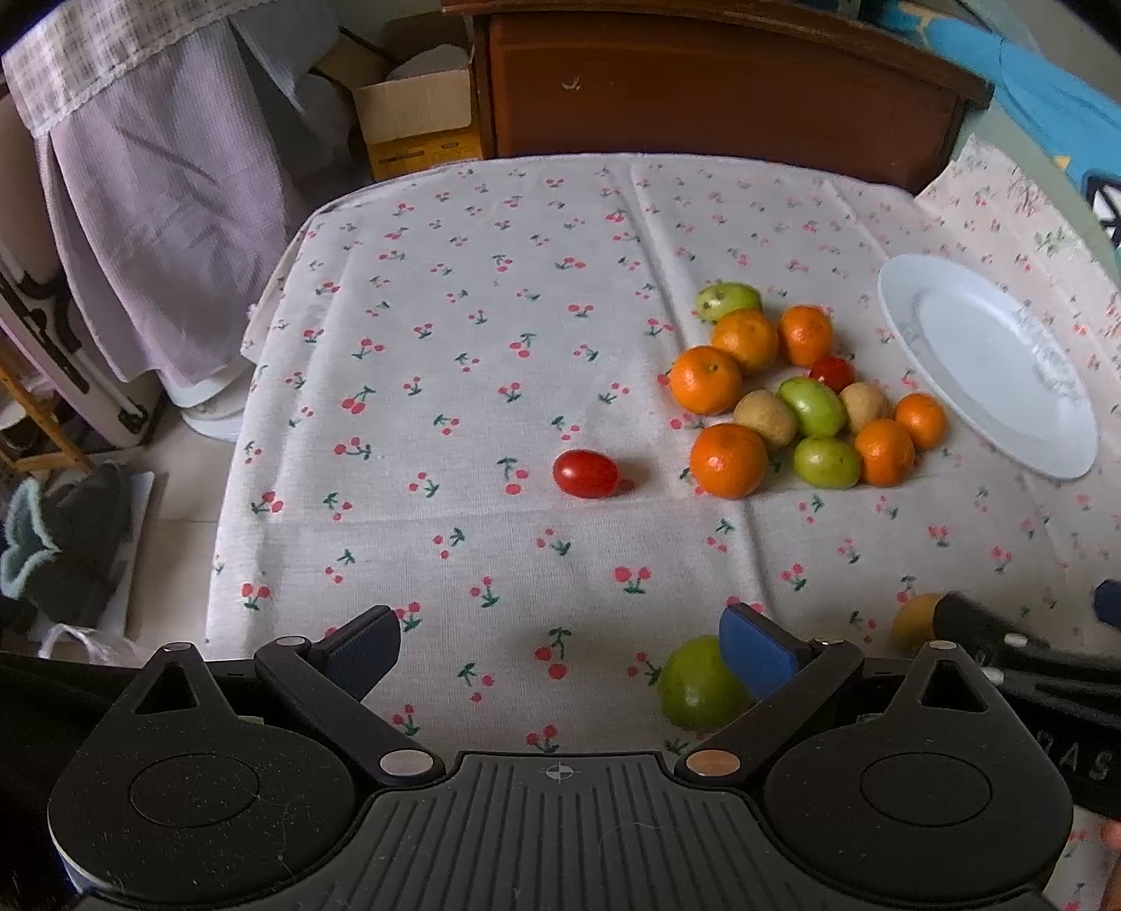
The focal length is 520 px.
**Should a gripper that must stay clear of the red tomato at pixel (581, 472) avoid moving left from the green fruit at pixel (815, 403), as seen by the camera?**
yes

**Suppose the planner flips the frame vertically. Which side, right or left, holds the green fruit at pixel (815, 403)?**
right

